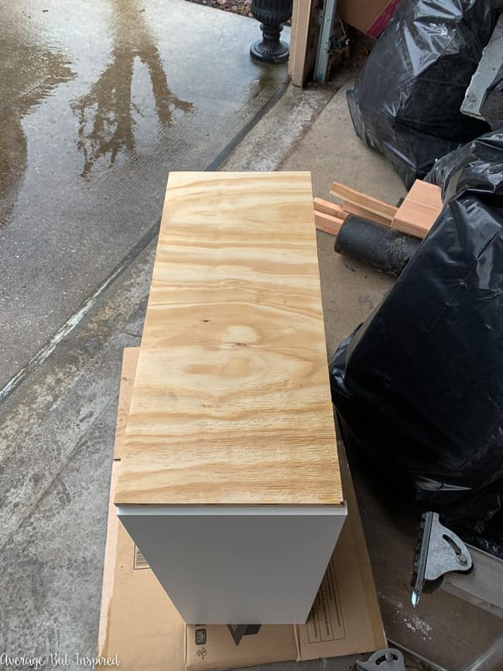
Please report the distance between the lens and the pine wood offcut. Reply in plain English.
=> The image puts the pine wood offcut at a depth of 3.9 ft.
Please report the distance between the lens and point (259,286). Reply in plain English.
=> The image puts point (259,286) at a depth of 4.2 ft.
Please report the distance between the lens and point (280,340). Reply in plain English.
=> The image puts point (280,340) at a depth of 4.0 ft.
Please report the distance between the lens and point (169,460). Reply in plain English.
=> The image puts point (169,460) at a depth of 3.5 ft.
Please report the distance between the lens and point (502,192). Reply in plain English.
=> The image puts point (502,192) at a depth of 4.6 ft.
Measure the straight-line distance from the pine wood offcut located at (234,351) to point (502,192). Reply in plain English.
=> Measured point to point, the pine wood offcut located at (234,351) and point (502,192) are 2.4 ft apart.
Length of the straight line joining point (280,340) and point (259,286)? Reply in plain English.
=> The distance separating point (280,340) and point (259,286) is roughly 0.5 ft.
